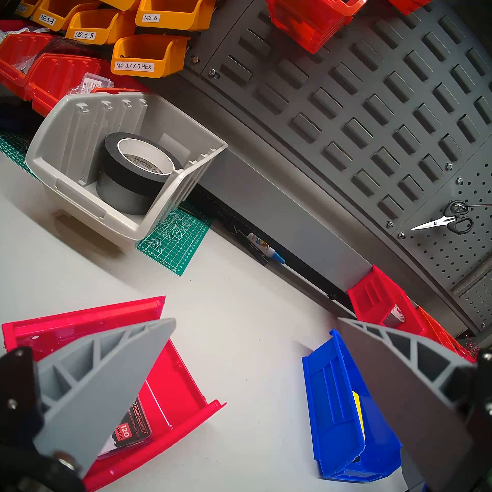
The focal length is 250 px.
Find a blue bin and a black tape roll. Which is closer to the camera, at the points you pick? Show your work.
Blue bin: at (348, 457), depth ≈ 24.1 cm
Black tape roll: at (139, 177), depth ≈ 28.2 cm
Comparison: 24.1 < 28.2
Closer: blue bin
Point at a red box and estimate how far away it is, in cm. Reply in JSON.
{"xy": [175, 406], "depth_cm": 21.8}
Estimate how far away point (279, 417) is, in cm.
29.0
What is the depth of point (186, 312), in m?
0.320
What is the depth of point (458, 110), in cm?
35.7
